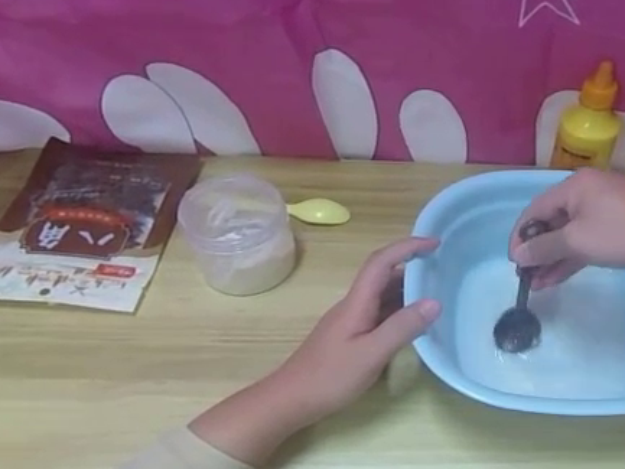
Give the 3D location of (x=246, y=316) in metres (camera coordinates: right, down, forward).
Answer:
(-0.053, 0.078, 0.617)

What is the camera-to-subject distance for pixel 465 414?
0.530 meters

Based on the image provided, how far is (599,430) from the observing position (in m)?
0.498

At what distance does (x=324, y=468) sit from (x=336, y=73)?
37.6cm

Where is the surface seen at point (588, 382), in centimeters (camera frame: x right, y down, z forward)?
(22.2, 13.7, 52.0)

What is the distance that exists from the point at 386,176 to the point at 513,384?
0.938 ft

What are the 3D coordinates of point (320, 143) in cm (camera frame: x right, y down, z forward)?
(0.9, -10.3, 70.6)

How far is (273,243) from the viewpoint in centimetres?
59.9

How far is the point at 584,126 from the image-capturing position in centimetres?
57.9

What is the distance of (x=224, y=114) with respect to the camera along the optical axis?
2.283ft

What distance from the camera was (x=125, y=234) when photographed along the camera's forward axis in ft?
2.205

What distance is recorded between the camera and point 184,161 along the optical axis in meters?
0.750

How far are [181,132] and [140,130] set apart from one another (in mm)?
35

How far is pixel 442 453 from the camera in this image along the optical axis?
51.0cm

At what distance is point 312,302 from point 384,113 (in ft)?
0.714

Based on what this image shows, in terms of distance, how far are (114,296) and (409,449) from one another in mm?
285

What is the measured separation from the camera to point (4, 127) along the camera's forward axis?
26.94 inches

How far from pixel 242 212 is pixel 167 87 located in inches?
5.60
